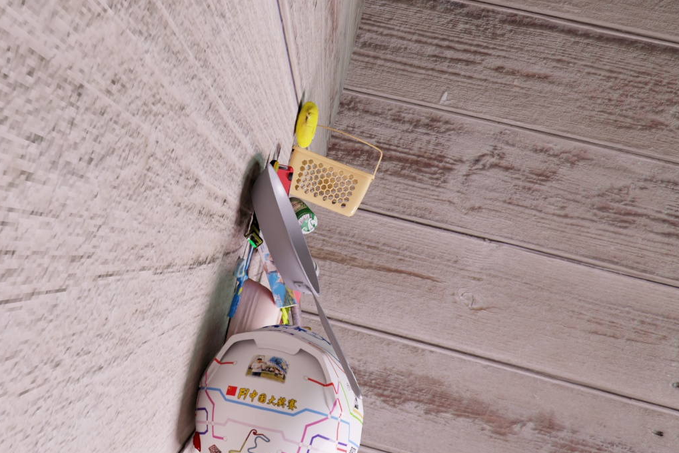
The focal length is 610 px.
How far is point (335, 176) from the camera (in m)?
1.276
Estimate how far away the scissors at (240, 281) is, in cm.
95.6
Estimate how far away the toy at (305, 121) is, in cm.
125.3
